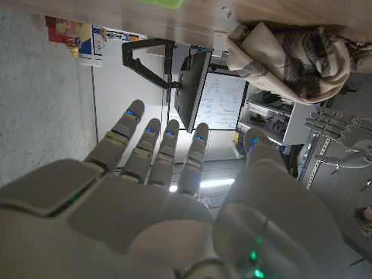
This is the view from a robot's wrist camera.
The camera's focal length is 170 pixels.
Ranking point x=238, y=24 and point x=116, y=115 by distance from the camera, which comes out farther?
Point x=116, y=115
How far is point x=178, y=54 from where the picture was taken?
4.9 ft
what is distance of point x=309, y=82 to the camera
1.2 ft
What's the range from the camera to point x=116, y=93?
7.5 ft
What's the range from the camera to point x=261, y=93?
8.9 ft
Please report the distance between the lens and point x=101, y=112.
7.5 ft
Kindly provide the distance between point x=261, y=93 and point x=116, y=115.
7.3 ft
